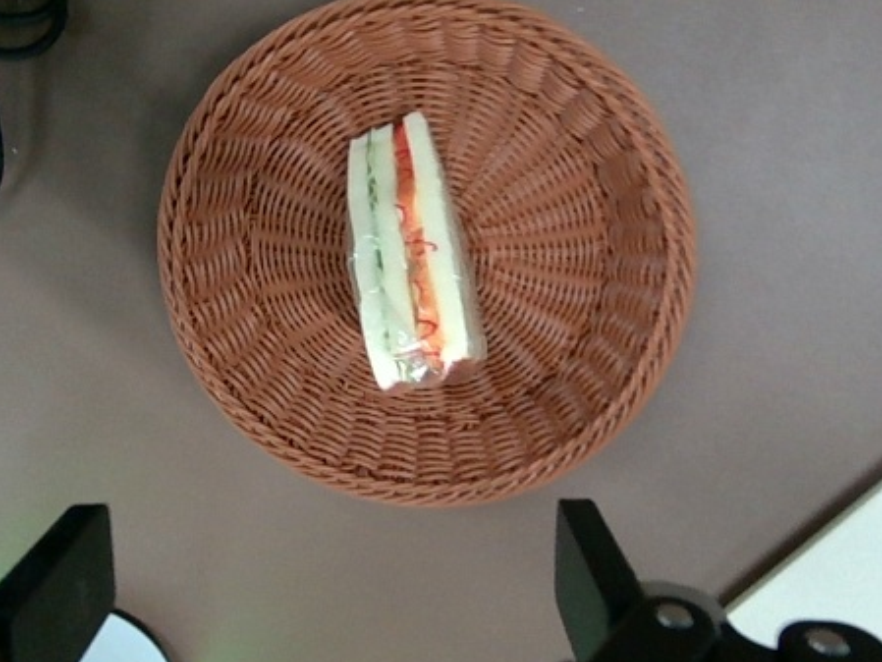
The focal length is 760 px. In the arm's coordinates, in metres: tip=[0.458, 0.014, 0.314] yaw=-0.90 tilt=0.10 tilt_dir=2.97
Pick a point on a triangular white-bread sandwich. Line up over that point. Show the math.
Triangular white-bread sandwich: at (417, 303)
Going straight down, the gripper lands at: (438, 266)
Offset right in the picture: about -0.010 m
Offset up in the picture: about -0.016 m
Picture right, in the arm's axes = (cos(yaw), sin(yaw)) = (cos(-0.90), sin(-0.90)) = (0.622, -0.783)
Picture up, in the arm's axes = (-sin(yaw), cos(yaw)) = (0.783, 0.622)
Move = offset right * picture right + offset up * picture up = -0.010 * (0.622, -0.783) + (-0.016) * (0.783, 0.622) = (-0.019, -0.002) m
Target = tip + move = (0.458, 0.014) + (-0.019, -0.002) = (0.439, 0.012) m
Distance to move = sqrt((-0.019)^2 + (-0.002)^2) = 0.019 m
Lined up before the move (within 0.02 m)? 0.019 < 0.02, so yes
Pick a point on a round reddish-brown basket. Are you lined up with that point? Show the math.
Round reddish-brown basket: at (556, 152)
Going straight down, the gripper lands at: (438, 266)
Offset right in the picture: about 0.062 m
Offset up in the picture: about 0.046 m
Picture right, in the arm's axes = (cos(yaw), sin(yaw)) = (cos(-0.90), sin(-0.90)) = (0.622, -0.783)
Picture up, in the arm's axes = (-sin(yaw), cos(yaw)) = (0.783, 0.622)
Move = offset right * picture right + offset up * picture up = 0.062 * (0.622, -0.783) + 0.046 * (0.783, 0.622) = (0.075, -0.020) m
Target = tip + move = (0.458, 0.014) + (0.075, -0.020) = (0.533, -0.006) m
Distance to move = sqrt(0.075^2 + (-0.020)^2) = 0.078 m
Lined up (within 0.02 m)? 0.078 >= 0.02, so no
